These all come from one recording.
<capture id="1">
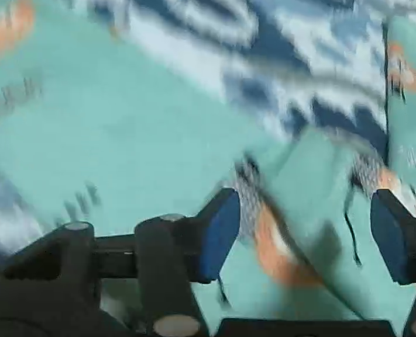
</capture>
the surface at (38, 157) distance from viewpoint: 168mm.
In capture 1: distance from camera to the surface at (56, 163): 170mm.
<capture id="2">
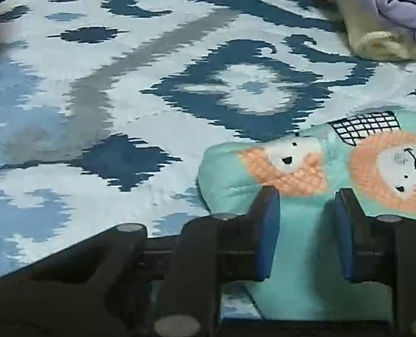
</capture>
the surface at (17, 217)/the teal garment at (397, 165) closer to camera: The surface at (17, 217).
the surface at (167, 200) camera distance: 163mm.
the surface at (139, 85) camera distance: 207mm.
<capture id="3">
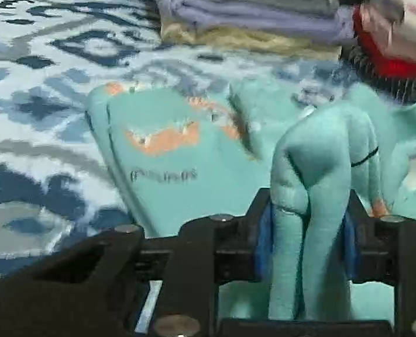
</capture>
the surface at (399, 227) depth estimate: 98mm.
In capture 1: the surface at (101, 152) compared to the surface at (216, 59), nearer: The surface at (101, 152).
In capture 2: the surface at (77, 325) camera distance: 66mm.
